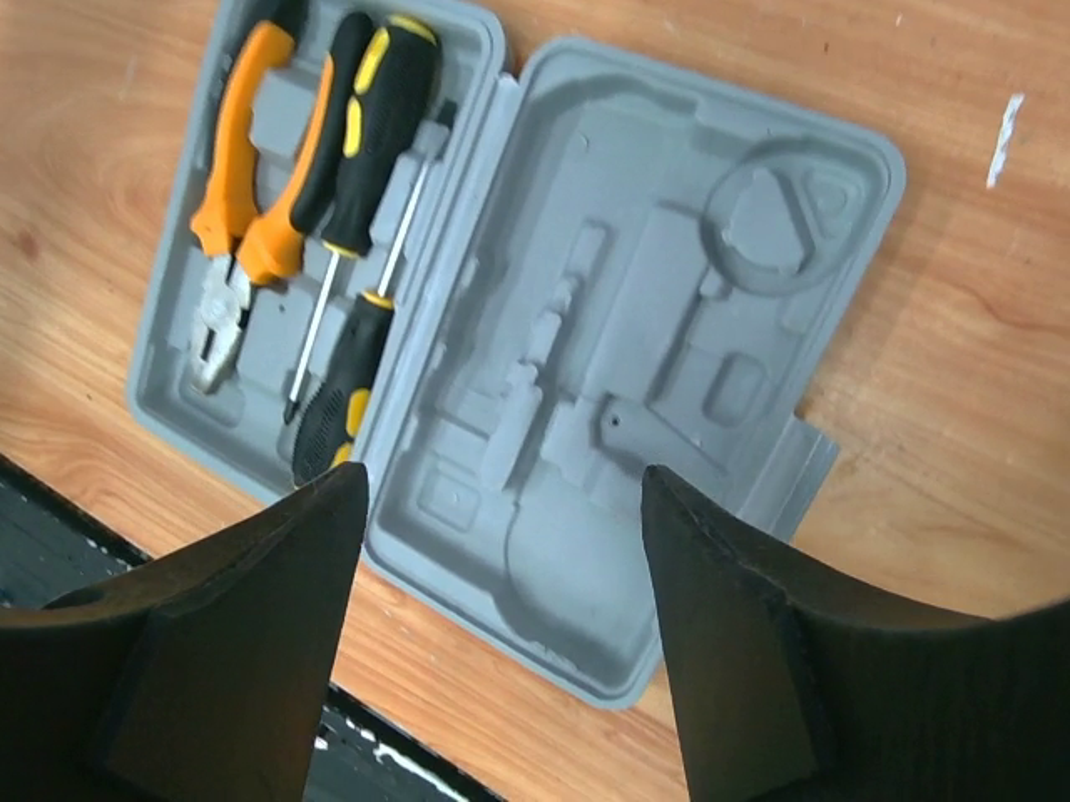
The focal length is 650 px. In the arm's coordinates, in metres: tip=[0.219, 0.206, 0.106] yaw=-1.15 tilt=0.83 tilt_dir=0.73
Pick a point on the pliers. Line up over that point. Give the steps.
Pliers: at (254, 249)
Where the gripper would land: (584, 434)
Gap right in the picture ≈ -0.127 m
Gap up in the picture ≈ 0.068 m
Picture right, in the arm's axes = (cos(yaw), sin(yaw)) = (cos(-1.15), sin(-1.15)) = (0.408, -0.913)
Picture up, in the arm's axes = (-sin(yaw), cos(yaw)) = (0.913, 0.408)
Move = gap right × picture right + gap up × picture up = -0.127 × (0.408, -0.913) + 0.068 × (0.913, 0.408) = (0.010, 0.144) m
New position = tip + move = (0.219, 0.206) + (0.010, 0.144) = (0.229, 0.350) m
Distance to move = √(0.010² + 0.144²) = 0.144 m
Lined up before the move (within 0.02 m)? 0.144 ≥ 0.02, so no
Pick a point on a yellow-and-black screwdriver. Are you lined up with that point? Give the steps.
Yellow-and-black screwdriver: at (398, 67)
Where the gripper would land: (584, 434)
Gap right in the picture ≈ -0.063 m
Gap up in the picture ≈ 0.126 m
Picture right, in the arm's axes = (cos(yaw), sin(yaw)) = (cos(-1.15), sin(-1.15)) = (0.408, -0.913)
Picture up, in the arm's axes = (-sin(yaw), cos(yaw)) = (0.913, 0.408)
Move = gap right × picture right + gap up × picture up = -0.063 × (0.408, -0.913) + 0.126 × (0.913, 0.408) = (0.089, 0.109) m
New position = tip + move = (0.219, 0.206) + (0.089, 0.109) = (0.308, 0.315) m
Distance to move = √(0.089² + 0.109²) = 0.141 m
Lined up (within 0.02 m)? 0.141 ≥ 0.02, so no
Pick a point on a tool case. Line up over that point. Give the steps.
Tool case: at (641, 246)
Where the gripper would land: (584, 434)
Gap right in the picture ≈ 0.019 m
Gap up in the picture ≈ 0.063 m
Picture right, in the arm's axes = (cos(yaw), sin(yaw)) = (cos(-1.15), sin(-1.15)) = (0.408, -0.913)
Picture up, in the arm's axes = (-sin(yaw), cos(yaw)) = (0.913, 0.408)
Move = gap right × picture right + gap up × picture up = 0.019 × (0.408, -0.913) + 0.063 × (0.913, 0.408) = (0.065, 0.008) m
New position = tip + move = (0.219, 0.206) + (0.065, 0.008) = (0.284, 0.214) m
Distance to move = √(0.065² + 0.008²) = 0.065 m
Lined up before the move (within 0.02 m)? 0.065 ≥ 0.02, so no
